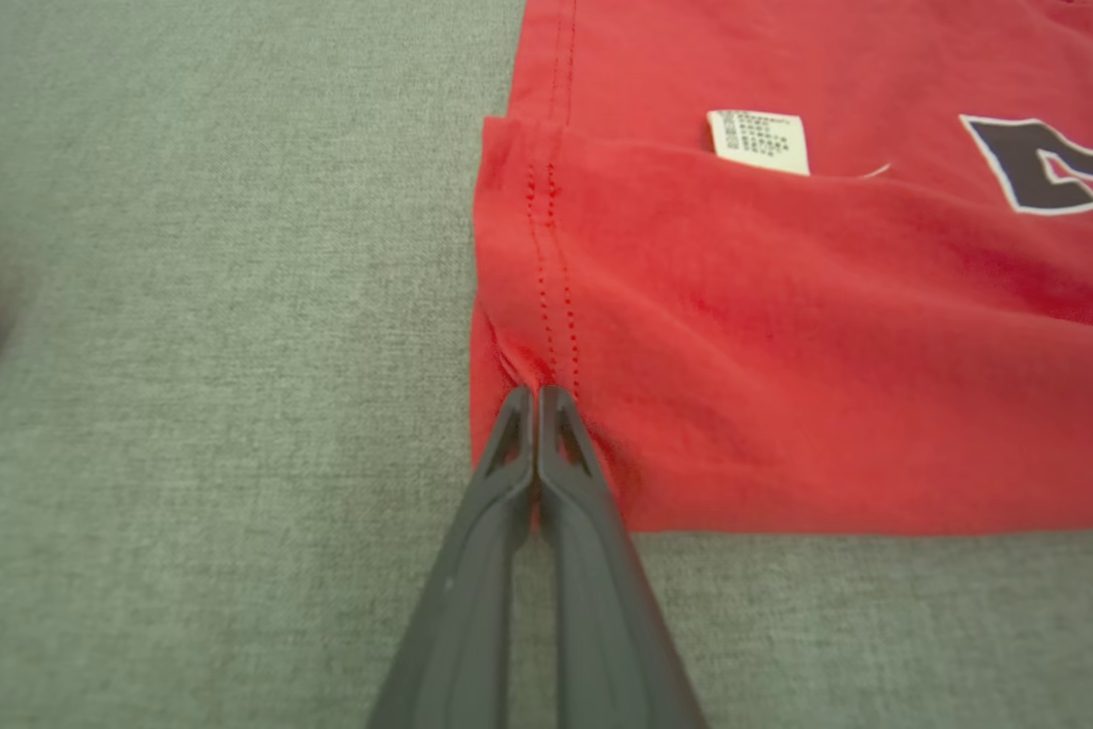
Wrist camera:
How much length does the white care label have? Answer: 27mm
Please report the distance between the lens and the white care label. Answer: 134mm
